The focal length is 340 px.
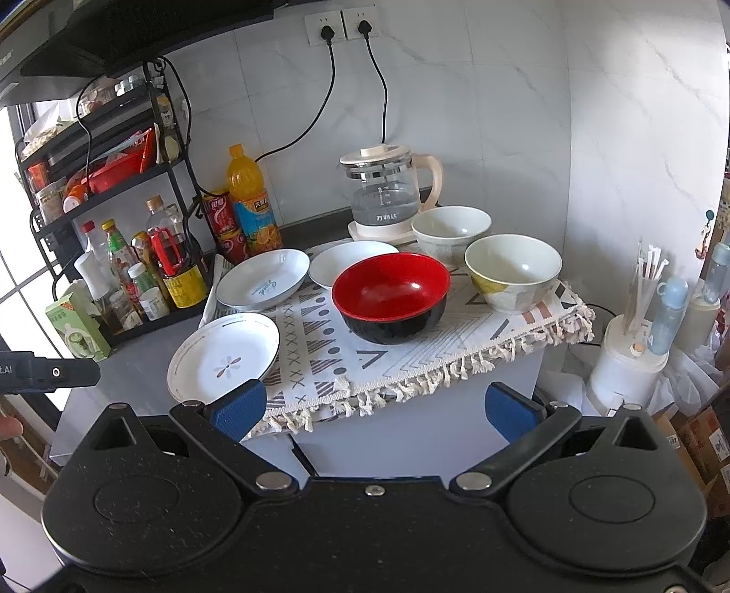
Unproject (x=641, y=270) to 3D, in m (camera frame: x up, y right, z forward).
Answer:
(0.073, 0.641, 0.630)

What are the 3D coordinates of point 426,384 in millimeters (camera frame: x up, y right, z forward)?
(-116, 72, 460)

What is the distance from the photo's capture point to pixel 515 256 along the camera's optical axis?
550 millimetres

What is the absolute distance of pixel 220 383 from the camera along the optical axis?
472 millimetres

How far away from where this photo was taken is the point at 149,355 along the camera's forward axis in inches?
22.53

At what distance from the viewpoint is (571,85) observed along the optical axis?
823 millimetres

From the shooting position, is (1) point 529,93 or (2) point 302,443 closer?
(2) point 302,443

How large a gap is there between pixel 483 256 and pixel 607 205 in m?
0.731

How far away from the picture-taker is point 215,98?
24.09 inches

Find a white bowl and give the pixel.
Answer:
(452,230)

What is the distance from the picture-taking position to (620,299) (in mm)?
971

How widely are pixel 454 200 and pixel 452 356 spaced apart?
0.622m

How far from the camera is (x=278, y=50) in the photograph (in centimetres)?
59.7

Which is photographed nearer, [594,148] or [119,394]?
[119,394]

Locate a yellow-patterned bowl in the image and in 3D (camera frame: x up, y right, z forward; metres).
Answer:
[513, 272], at (0.050, 0.242, 0.559)

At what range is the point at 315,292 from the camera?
2.105 feet

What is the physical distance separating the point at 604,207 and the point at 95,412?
4.856ft

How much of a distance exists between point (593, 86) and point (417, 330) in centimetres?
99.8

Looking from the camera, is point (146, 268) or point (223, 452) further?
point (146, 268)
